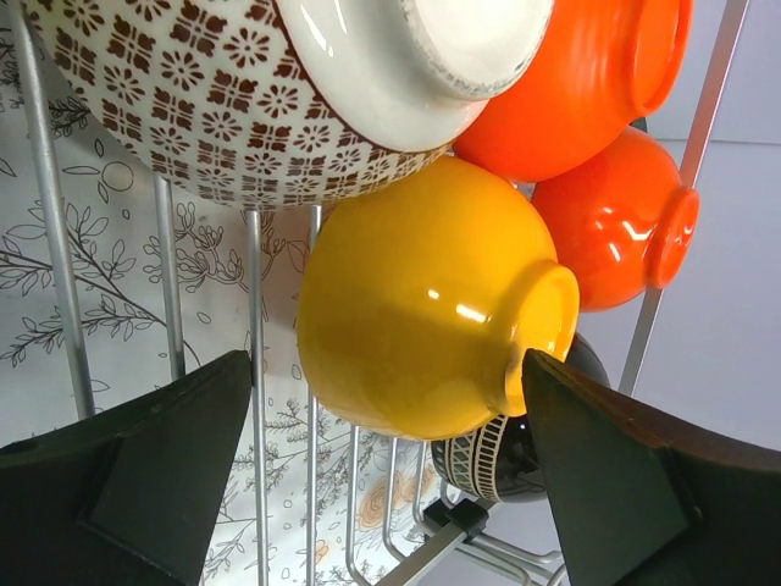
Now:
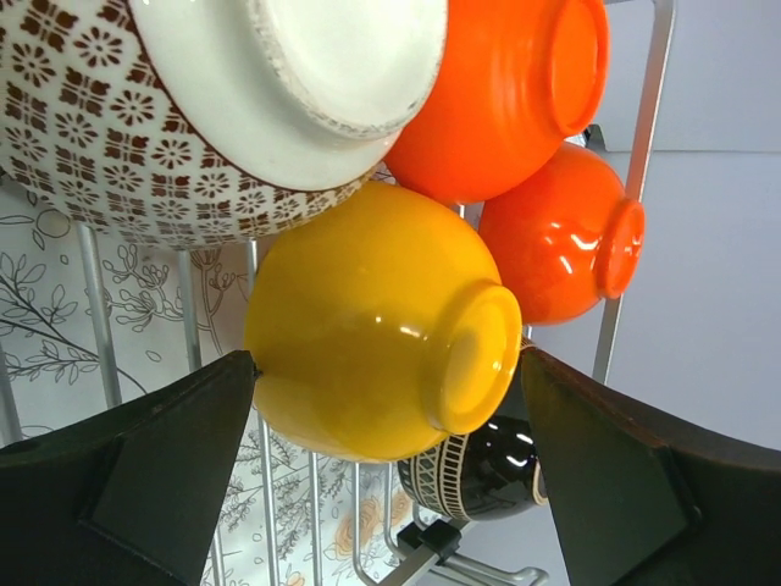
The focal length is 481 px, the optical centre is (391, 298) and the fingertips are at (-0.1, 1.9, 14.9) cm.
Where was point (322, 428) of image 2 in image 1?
[367, 401]
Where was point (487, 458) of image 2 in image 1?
[520, 441]
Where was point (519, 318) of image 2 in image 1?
[577, 300]
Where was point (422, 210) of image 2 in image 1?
[490, 185]
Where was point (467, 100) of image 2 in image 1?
[547, 71]
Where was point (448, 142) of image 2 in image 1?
[520, 115]
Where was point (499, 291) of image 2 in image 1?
[563, 272]
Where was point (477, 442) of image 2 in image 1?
[512, 424]
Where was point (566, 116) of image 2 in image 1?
[642, 95]
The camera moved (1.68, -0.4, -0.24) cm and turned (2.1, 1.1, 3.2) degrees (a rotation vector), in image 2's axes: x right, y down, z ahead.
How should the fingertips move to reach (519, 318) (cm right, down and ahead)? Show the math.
Same point in image 1: (577, 300)
Lens distortion: small
With the camera's turn undone = (577, 300) rotated by (-2.1, -1.1, -3.2) degrees = (567, 307)
Parallax in x = 567 - 519 = 48 px
Pixels from centre = 567 - 391 = 176 px
Depth = (focal length * move right - pixels from centre * move ahead) / parallax = (481 * 1.68 - 176 * (-0.24)) / 48 = (808.08 - (-42.24)) / 48 = 850.32 / 48 = 17.7 cm
Right of the camera = (x - centre x) * depth / focal length = (519 - 391) * 17.7 / 481 = 4.7 cm
Down from the camera = (y - centre y) * depth / focal length = (318 - 298) * 17.7 / 481 = 0.7 cm
From the fingertips = (right, down, depth) - fingertips = (4.7, 0.7, 17.7) - (-0.1, 1.9, 14.9) = (4.8, -1.2, 2.8) cm
Between the fingers? no
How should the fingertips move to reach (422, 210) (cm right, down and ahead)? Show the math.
Same point in image 1: (490, 185)
Lens distortion: small
With the camera's turn undone = (490, 185) rotated by (-2.1, -1.1, -3.2) degrees = (474, 199)
Parallax in x = 474 - 422 = 52 px
Pixels from centre = 474 - 391 = 83 px
Depth = (focal length * move right - pixels from centre * move ahead) / parallax = (481 * 1.68 - 83 * (-0.24)) / 52 = (808.08 - (-19.92)) / 52 = 828 / 52 = 15.9 cm
Right of the camera = (x - centre x) * depth / focal length = (422 - 391) * 15.9 / 481 = 1.0 cm
Down from the camera = (y - centre y) * depth / focal length = (210 - 298) * 15.9 / 481 = -2.9 cm
From the fingertips = (right, down, depth) - fingertips = (1.0, -2.9, 15.9) - (-0.1, 1.9, 14.9) = (1.1, -4.8, 1.0) cm
Between the fingers? no
